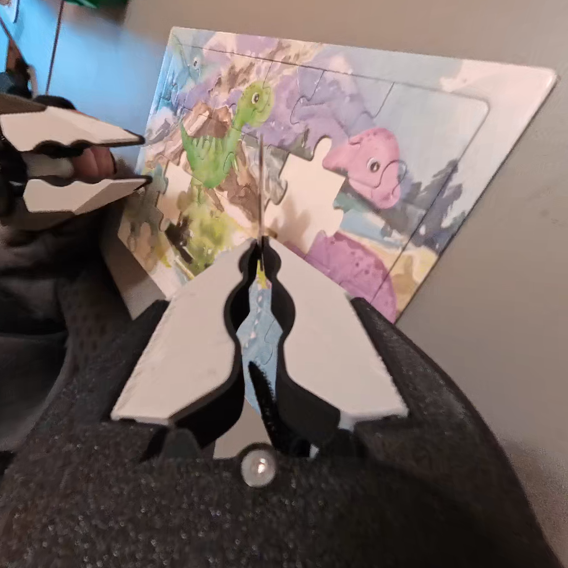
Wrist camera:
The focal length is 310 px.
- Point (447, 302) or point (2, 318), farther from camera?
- Point (2, 318).
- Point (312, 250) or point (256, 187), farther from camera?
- Point (256, 187).
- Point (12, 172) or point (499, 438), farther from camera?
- Point (12, 172).
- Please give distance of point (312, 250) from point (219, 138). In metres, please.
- 0.125 m.
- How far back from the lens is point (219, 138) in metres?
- 0.230 m.
